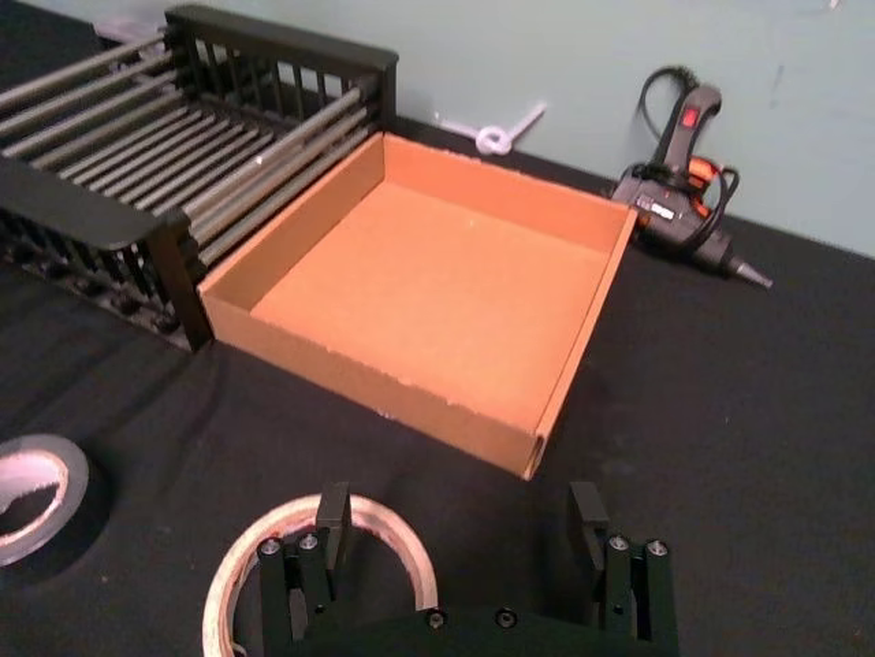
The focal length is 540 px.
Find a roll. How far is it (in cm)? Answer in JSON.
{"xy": [44, 544], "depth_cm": 20.6}
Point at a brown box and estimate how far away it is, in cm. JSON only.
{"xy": [432, 284], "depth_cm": 35.4}
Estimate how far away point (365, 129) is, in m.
0.398
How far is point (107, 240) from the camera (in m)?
0.238
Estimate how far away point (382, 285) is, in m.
0.352
